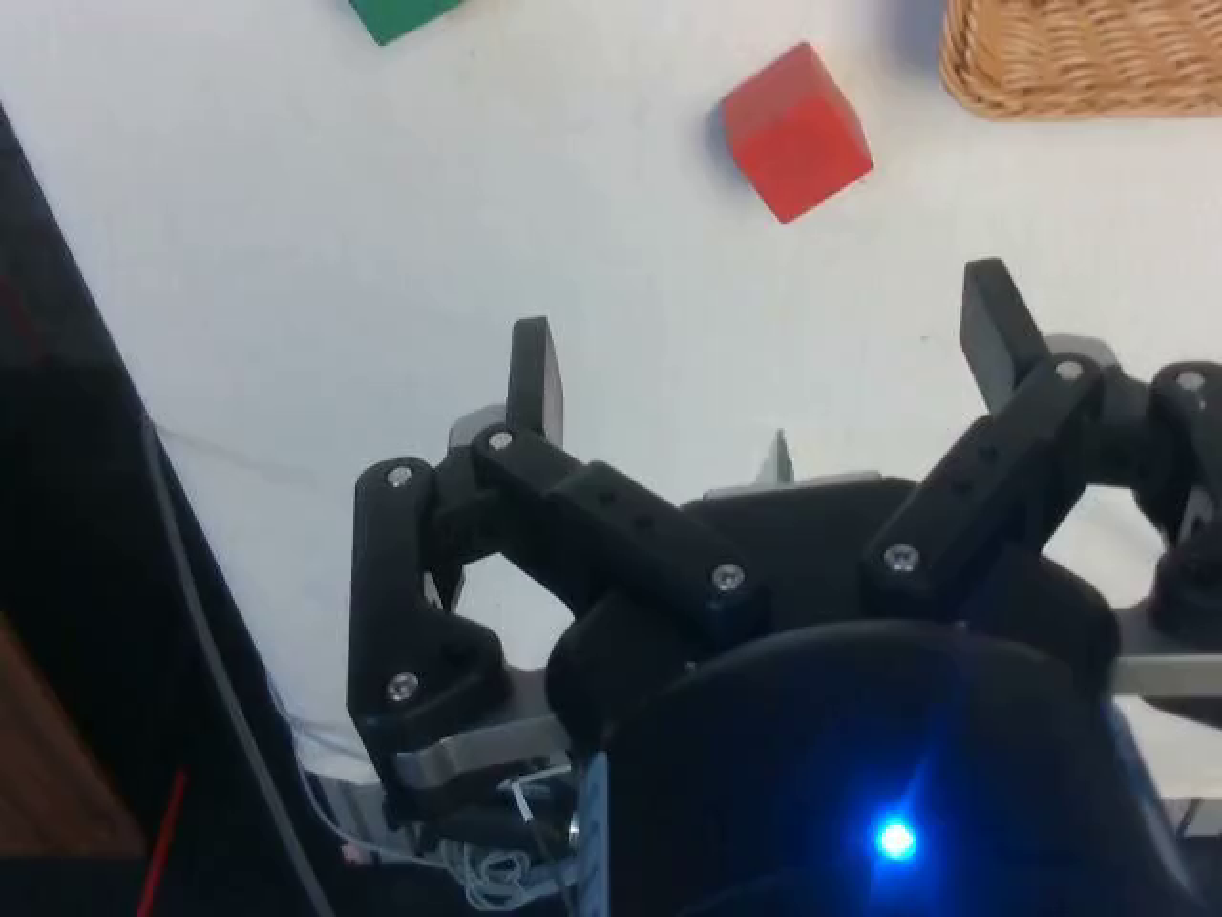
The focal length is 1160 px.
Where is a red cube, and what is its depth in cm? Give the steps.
Location: (795, 134)
Endpoints: (755, 76), (833, 192)
Size in the image = sqrt((833 - 755)^2 + (192 - 76)^2) = 140 px
Real size ≈ 6.6 cm
Depth = focal length * real size / size in the image = 1160 * 6.6 / 140 = 54.7 cm
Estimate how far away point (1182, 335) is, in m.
0.65
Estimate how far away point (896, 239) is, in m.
0.61
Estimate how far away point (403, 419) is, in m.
0.70
